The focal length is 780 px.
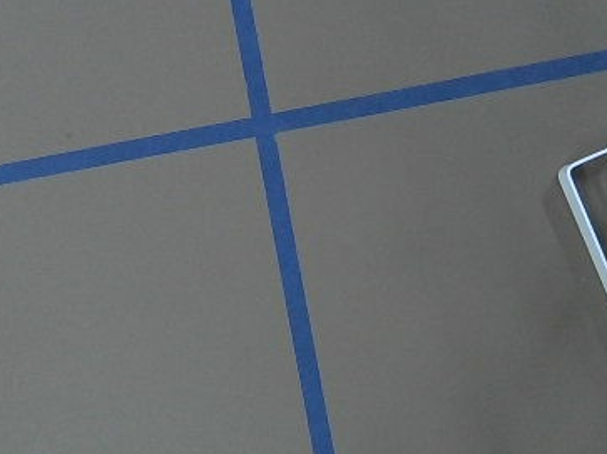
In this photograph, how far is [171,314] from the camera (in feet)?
1.274

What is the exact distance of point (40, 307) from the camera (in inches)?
15.38

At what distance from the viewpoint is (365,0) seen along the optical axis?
1.270 feet

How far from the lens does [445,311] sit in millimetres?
384

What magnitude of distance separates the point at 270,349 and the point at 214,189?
8.4 cm

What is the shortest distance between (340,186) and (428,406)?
0.384ft

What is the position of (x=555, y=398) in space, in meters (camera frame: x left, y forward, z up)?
(-0.123, 0.381, -0.084)

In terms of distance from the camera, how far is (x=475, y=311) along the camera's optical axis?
0.383 m

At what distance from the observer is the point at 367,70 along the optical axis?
387mm

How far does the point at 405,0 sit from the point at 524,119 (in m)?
0.083

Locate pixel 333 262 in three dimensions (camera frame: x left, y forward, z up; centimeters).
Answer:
(-1.5, 38.6, -1.8)

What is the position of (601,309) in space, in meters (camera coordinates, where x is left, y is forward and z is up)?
(-0.145, 0.381, -0.040)

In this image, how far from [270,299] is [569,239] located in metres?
0.150

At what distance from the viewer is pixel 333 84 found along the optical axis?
38.7 cm

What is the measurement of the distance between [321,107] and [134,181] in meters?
0.101

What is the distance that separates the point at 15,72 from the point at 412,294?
230 mm

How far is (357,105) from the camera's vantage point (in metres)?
0.386

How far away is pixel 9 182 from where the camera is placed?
391 millimetres
